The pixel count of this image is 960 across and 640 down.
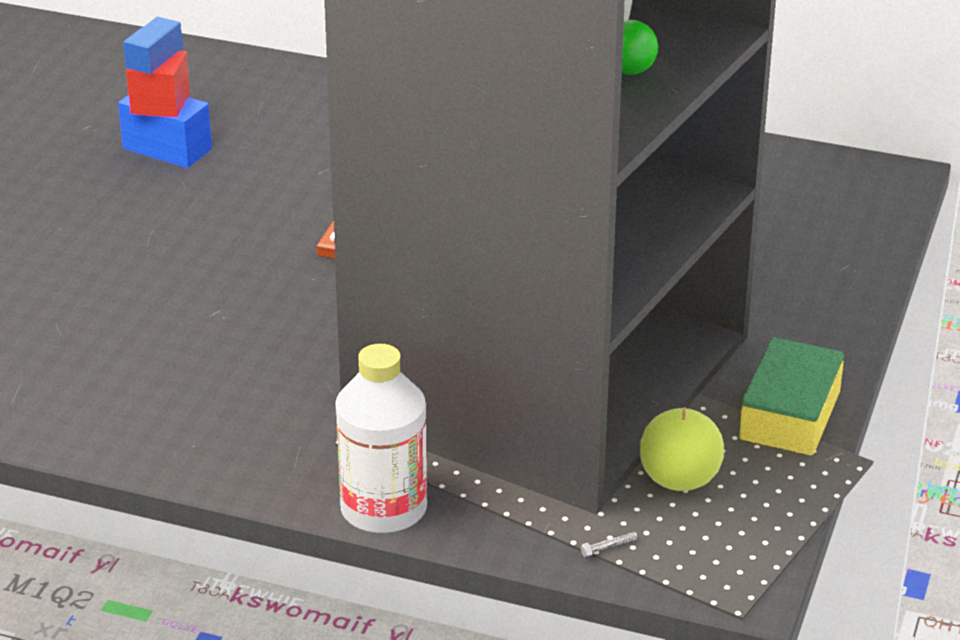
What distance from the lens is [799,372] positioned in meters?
1.805

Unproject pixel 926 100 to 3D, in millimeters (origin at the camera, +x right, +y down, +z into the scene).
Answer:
(420, -206, 2124)

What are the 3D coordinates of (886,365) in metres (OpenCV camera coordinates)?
(0.344, 0.038, 1.909)

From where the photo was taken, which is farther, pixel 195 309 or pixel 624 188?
pixel 195 309

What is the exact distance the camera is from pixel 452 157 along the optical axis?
1.615m

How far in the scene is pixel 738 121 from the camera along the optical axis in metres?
1.793

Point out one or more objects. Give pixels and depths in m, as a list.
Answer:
- bolt (606, 544): 1.684 m
- block (153, 45): 2.084 m

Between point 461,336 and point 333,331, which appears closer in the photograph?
point 461,336

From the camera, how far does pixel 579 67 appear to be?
4.972ft

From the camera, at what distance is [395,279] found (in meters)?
1.707

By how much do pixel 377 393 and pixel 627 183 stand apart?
0.306m

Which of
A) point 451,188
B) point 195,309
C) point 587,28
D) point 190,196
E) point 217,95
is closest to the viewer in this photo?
point 587,28

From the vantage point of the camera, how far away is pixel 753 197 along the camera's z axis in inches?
71.71

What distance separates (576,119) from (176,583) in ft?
4.579

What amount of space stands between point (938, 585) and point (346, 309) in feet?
4.172

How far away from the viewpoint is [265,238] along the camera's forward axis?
6.702ft

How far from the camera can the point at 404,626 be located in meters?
2.718

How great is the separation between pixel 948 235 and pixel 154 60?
781 mm
